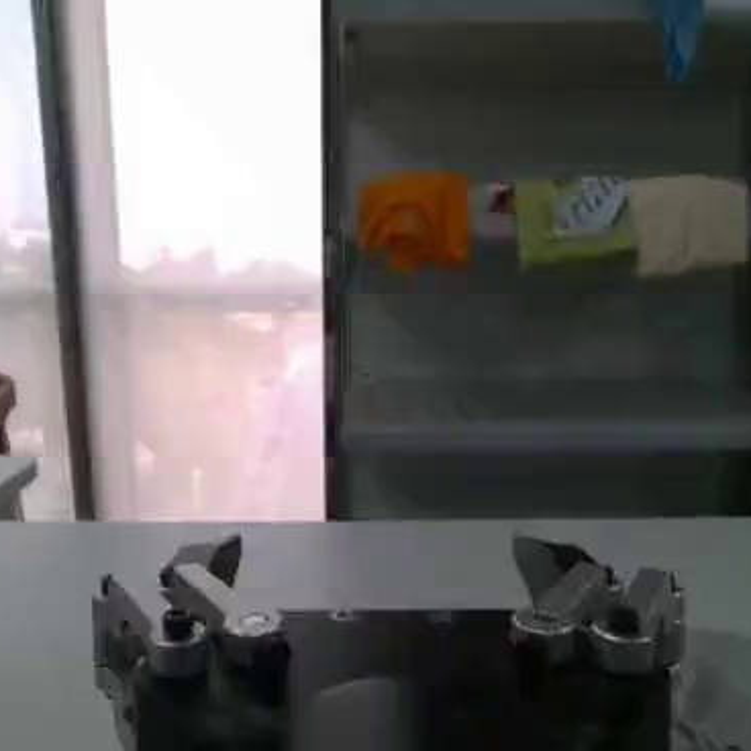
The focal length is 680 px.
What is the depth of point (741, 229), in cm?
110.4
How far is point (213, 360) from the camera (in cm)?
176.6
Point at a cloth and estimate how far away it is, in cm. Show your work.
Position in the image: (688, 209)
Opposite edges: (636, 229), (748, 217)
Size in the image = sqrt((748 - 636)^2 + (229 - 217)^2) = 113 px
True size: about 19.0 cm
Distance = focal length * true size / size in the image = 680 * 19.0 / 113 = 114.3 cm
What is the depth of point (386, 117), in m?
1.463
